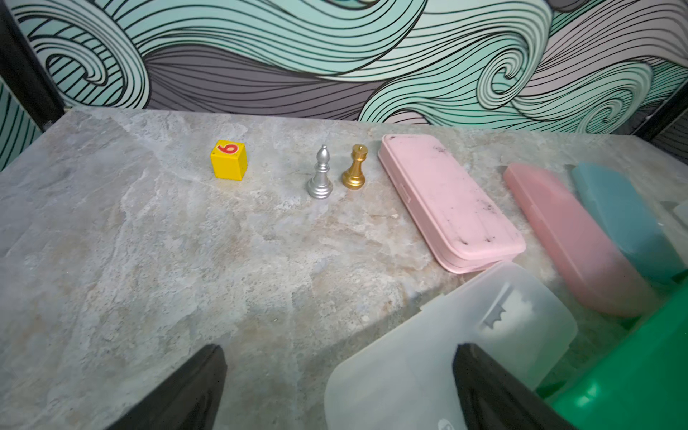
Q1. how much deeper in the frame is the surface at (604, 52) than the surface at (515, 351)
[millimeters]
A1. 268mm

Q2. Depth to the frosted case seen at (447, 346), please. [millimeters]
A2. 181mm

Q3. Say whether the surface at (251, 258) is located less than 410mm from the camera that shot this.
A3. yes

Q4. Camera distance of the surface at (339, 93) in millimeters?
A4. 405mm

Q5. How far is it from the frosted case seen at (447, 346) over to the surface at (251, 258) in millimeters?
A5. 170mm

